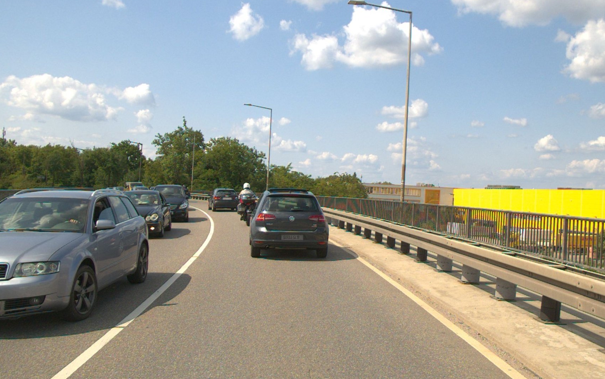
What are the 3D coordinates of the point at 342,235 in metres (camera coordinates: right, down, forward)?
(1.27, 1.40, 18.14)

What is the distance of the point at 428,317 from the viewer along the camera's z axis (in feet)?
22.9

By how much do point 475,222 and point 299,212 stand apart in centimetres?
625

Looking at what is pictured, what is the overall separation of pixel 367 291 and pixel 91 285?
406 centimetres

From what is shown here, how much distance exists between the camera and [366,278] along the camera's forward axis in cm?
1015

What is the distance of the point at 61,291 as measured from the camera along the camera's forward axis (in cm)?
619

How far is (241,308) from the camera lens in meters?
7.53

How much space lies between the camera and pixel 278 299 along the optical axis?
8038 mm

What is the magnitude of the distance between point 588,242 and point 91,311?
868cm

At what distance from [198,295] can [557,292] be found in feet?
15.9

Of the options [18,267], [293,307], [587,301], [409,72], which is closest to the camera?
[587,301]

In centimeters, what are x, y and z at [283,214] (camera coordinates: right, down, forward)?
(-40, 48, 1176)

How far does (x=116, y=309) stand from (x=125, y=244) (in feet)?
3.46

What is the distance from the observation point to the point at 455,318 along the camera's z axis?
22.8 ft

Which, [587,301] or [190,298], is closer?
[587,301]

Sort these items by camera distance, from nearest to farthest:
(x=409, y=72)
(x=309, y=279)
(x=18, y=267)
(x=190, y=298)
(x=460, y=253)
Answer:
(x=18, y=267) < (x=190, y=298) < (x=460, y=253) < (x=309, y=279) < (x=409, y=72)

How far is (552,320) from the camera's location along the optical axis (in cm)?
629

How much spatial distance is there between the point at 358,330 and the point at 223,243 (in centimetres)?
981

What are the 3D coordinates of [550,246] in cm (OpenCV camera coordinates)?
(520, 113, 1190)

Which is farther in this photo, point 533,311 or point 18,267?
point 533,311

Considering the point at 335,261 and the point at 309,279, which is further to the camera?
the point at 335,261

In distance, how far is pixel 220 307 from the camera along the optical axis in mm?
7601

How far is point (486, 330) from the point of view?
610cm
